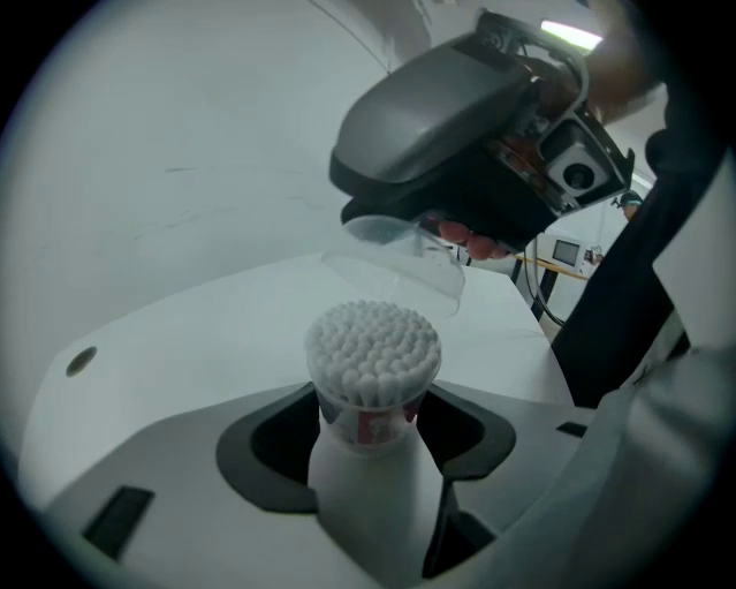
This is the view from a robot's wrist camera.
Is the cotton swab container at (373, 387) nearer the camera than the spot at pixel (221, 317) is? yes
Pick the farther one: the spot at pixel (331, 278) or the spot at pixel (454, 371). Use a full sentence. Ranking the spot at pixel (331, 278) and the spot at pixel (454, 371) by depth, the farther comes out as the spot at pixel (331, 278).
Please determine how far apart the cotton swab container at (373, 387) and the spot at pixel (221, 317) are. Use a full sentence. The distance separating the cotton swab container at (373, 387) and the spot at pixel (221, 317) is roughly 25.6 cm.
